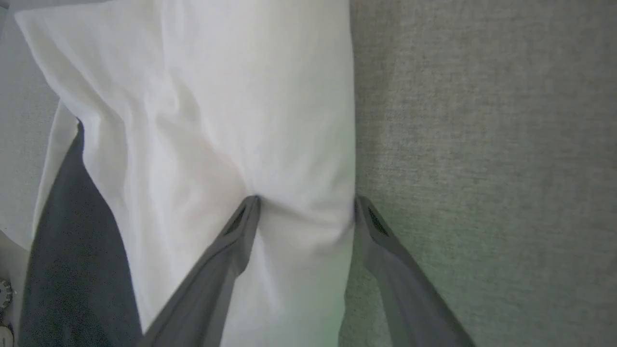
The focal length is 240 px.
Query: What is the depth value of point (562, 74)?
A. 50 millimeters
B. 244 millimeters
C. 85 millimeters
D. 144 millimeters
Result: C
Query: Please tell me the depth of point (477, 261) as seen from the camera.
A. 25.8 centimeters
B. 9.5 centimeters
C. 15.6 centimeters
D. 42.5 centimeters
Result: B
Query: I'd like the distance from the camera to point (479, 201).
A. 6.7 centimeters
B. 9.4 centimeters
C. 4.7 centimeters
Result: B
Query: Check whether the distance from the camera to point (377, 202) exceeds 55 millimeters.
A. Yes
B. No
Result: A
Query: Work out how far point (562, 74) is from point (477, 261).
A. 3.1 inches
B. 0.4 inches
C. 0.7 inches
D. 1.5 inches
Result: A
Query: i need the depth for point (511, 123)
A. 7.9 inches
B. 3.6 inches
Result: B
